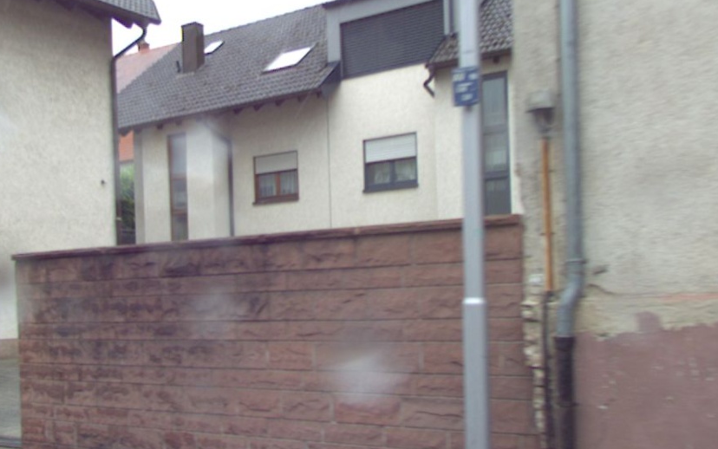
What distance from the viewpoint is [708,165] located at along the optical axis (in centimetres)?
455

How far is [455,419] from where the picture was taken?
16.8ft

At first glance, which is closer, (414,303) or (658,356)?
(658,356)

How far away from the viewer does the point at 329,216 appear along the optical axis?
2261cm

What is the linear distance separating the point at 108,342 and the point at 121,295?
38cm

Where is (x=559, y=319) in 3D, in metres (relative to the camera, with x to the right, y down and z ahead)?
(1.05, 0.50, 4.83)

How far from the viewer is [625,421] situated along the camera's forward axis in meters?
4.55

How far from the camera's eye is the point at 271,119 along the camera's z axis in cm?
2361

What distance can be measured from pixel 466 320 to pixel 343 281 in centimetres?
81

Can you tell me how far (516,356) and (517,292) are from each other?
350 mm

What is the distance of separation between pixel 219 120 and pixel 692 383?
66.0 ft

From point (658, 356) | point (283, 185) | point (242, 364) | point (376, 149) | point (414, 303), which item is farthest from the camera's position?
point (283, 185)

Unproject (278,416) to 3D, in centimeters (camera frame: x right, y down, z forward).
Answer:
(-52, 122, 561)

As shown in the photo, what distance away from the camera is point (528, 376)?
497cm

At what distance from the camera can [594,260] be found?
4.74 m

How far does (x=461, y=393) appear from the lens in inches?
202

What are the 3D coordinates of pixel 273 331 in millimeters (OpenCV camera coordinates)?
(-564, 688, 5709)

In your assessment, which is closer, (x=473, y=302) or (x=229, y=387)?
(x=473, y=302)

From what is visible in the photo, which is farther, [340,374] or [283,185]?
[283,185]

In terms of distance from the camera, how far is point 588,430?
4.65 m

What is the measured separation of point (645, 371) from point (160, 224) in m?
21.2

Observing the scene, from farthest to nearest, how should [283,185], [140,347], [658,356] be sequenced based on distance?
[283,185], [140,347], [658,356]

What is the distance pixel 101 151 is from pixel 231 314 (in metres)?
11.1
